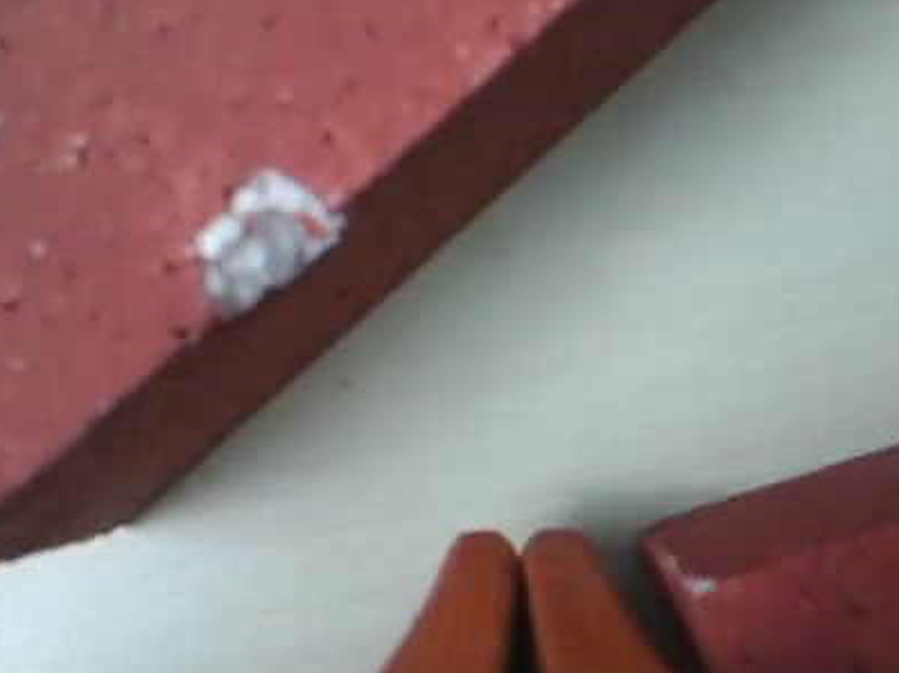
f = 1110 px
The brick seen at (55, 41): nearer than 200 mm to the end effector's fingertips? (Y/N)
Answer: Y
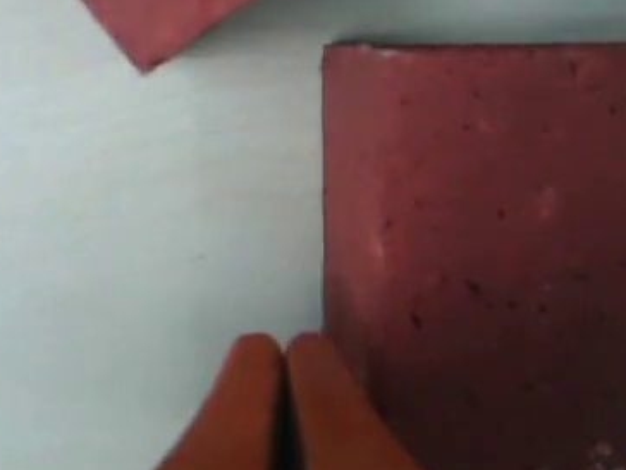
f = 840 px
The dark red brick seen at (576, 233): nearer than 25 mm to the end effector's fingertips? (Y/N)
Answer: N
